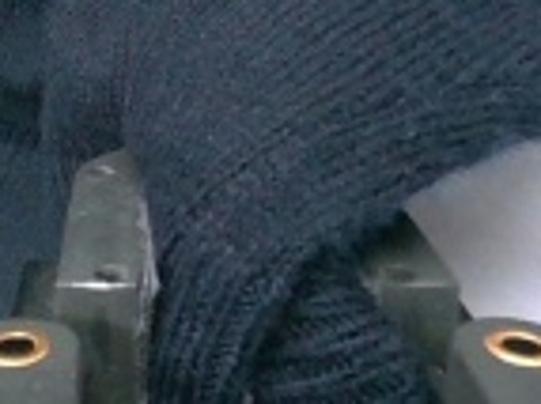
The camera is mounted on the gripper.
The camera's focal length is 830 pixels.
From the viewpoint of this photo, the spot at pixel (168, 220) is 88 millimeters away.
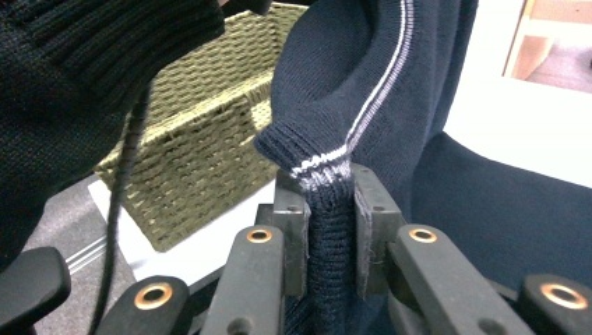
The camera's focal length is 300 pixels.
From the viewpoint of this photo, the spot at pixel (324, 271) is 87 millimeters away.
